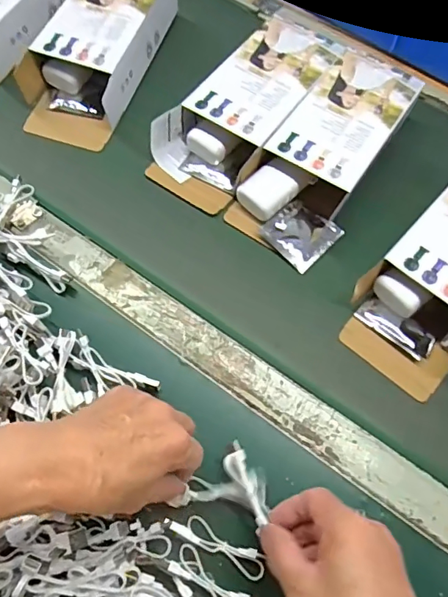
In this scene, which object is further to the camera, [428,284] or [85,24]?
[85,24]

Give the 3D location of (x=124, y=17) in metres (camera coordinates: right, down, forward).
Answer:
(-0.111, -0.315, 0.532)

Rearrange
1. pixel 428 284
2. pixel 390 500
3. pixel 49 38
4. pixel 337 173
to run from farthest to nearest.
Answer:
1. pixel 49 38
2. pixel 337 173
3. pixel 428 284
4. pixel 390 500

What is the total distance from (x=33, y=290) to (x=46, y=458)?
197 millimetres

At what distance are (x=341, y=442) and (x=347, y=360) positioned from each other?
0.074m

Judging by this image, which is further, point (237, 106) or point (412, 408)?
point (237, 106)

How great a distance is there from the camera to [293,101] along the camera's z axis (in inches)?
19.58

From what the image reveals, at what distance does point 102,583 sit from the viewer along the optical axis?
1.021 feet

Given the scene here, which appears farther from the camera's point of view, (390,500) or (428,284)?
(428,284)

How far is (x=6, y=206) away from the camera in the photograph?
46.3 cm

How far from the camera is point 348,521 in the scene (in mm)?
282

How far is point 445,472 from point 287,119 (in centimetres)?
35.9

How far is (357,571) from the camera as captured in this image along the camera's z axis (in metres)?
0.261

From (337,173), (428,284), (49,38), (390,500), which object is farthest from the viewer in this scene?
(49,38)

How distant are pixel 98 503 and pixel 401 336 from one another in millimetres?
301

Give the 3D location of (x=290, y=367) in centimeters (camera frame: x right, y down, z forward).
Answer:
(5.9, 6.1, 41.9)

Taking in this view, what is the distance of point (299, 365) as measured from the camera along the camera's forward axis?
0.420m

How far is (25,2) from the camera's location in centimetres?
54.7

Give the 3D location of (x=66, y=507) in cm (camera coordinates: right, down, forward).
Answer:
(-8.6, 11.4, 25.8)

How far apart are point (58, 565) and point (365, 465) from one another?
0.783ft

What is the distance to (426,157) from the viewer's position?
1.768ft

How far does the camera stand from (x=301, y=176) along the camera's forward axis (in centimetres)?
49.4

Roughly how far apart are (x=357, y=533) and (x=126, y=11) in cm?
56.3
